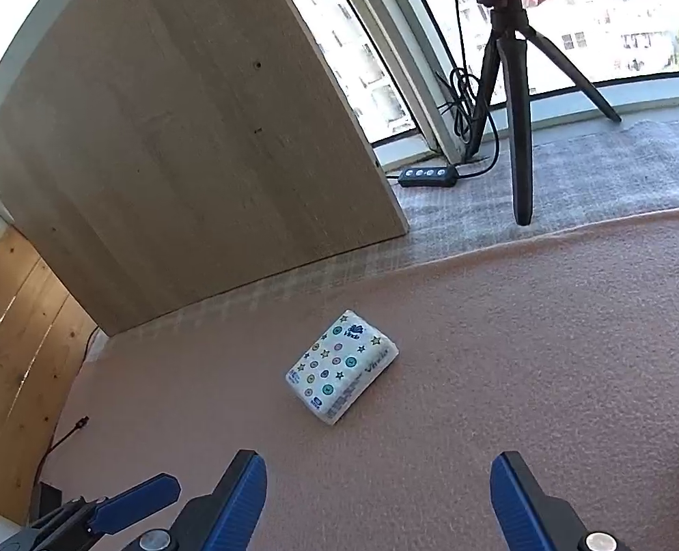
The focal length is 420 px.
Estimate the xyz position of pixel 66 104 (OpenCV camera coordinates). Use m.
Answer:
(-0.319, -0.214, 0.388)

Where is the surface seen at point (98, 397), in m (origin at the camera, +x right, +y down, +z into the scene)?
(-0.369, 0.166, 0.543)

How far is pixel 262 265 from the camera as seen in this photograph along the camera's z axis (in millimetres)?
473

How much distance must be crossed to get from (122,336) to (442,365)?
0.55 meters

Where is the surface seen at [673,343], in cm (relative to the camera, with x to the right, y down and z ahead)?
(20.5, 3.3, 19.8)

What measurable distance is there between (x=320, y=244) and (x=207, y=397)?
19.3cm

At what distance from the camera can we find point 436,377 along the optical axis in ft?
0.91

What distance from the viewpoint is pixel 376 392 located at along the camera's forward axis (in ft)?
0.97

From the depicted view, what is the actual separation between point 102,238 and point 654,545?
0.64 metres

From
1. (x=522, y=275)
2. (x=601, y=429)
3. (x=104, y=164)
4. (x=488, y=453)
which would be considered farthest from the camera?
(x=104, y=164)

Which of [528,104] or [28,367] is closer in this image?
[528,104]

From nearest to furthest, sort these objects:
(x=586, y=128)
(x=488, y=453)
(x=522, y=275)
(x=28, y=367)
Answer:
(x=488, y=453)
(x=522, y=275)
(x=586, y=128)
(x=28, y=367)

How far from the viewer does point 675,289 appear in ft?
0.72

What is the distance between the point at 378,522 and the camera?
0.741ft

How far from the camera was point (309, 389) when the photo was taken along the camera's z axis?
29.4 centimetres

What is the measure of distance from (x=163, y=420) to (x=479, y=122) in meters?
0.46

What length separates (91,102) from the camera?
0.38 metres

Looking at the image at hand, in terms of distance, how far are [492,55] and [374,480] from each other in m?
0.35

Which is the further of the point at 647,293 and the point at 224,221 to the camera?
the point at 224,221

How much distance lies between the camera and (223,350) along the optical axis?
17.18 inches

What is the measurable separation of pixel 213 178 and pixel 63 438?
49.0cm

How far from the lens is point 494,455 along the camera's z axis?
219mm

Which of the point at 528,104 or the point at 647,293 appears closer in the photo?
the point at 647,293
